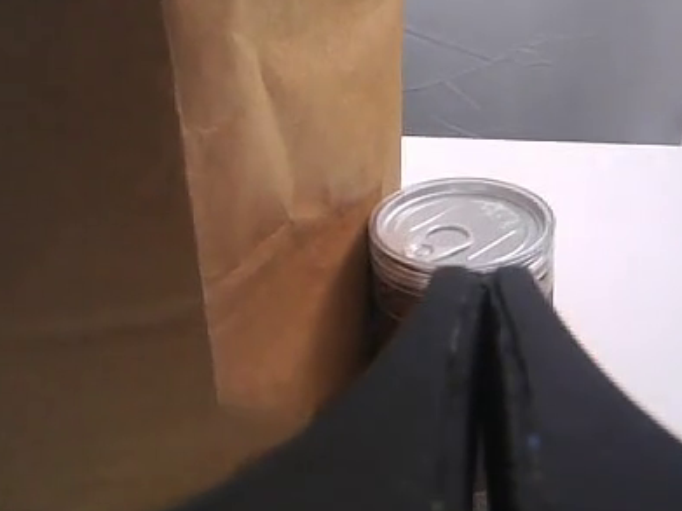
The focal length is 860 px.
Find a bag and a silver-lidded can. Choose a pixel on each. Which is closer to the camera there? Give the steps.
Bag: at (143, 185), depth ≈ 24.6 cm
Silver-lidded can: at (461, 224), depth ≈ 35.0 cm
Comparison: 24.6 < 35.0
Closer: bag
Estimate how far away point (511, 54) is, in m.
1.063
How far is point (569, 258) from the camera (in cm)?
54.6
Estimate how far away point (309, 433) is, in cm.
7.4
